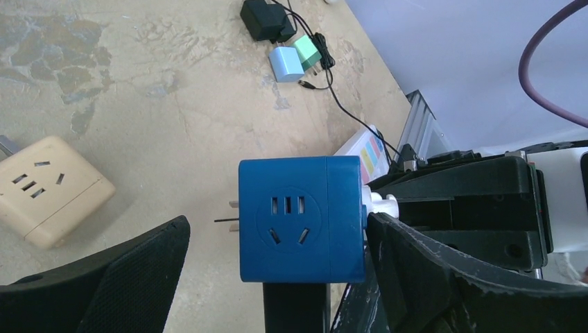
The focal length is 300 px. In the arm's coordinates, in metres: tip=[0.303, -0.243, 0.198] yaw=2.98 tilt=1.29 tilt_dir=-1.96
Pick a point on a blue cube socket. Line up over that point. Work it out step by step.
Blue cube socket: at (303, 216)
Where the gripper would land: (166, 249)
Error right in the picture ≈ -0.004 m
Error up in the picture ≈ -0.004 m
Picture right, in the arm's axes = (cos(yaw), sin(yaw)) = (cos(2.98), sin(2.98)) = (-0.987, 0.161)
Picture up, in the arm's axes = (-sin(yaw), cos(yaw)) = (-0.161, -0.987)
Move = error right * picture right + error up * picture up = -0.004 * (-0.987, 0.161) + (-0.004) * (-0.161, -0.987) = (0.005, 0.003) m
Target = tip + move = (0.303, -0.243) + (0.005, 0.003) = (0.308, -0.240) m
Distance to move = sqrt(0.005^2 + 0.003^2) = 0.006 m
Lined up before the move (within 0.02 m)? 0.006 < 0.02, so yes
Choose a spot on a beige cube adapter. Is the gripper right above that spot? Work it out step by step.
Beige cube adapter: at (54, 187)
Where the gripper would land: (166, 249)
Error right in the picture ≈ -0.094 m
Error up in the picture ≈ 0.026 m
Picture right, in the arm's axes = (cos(yaw), sin(yaw)) = (cos(2.98), sin(2.98)) = (-0.987, 0.161)
Picture up, in the arm's axes = (-sin(yaw), cos(yaw)) = (-0.161, -0.987)
Move = error right * picture right + error up * picture up = -0.094 * (-0.987, 0.161) + 0.026 * (-0.161, -0.987) = (0.089, -0.041) m
Target = tip + move = (0.303, -0.243) + (0.089, -0.041) = (0.392, -0.284) m
Distance to move = sqrt(0.089^2 + (-0.041)^2) = 0.098 m
Lined up (within 0.02 m)? 0.098 >= 0.02, so no
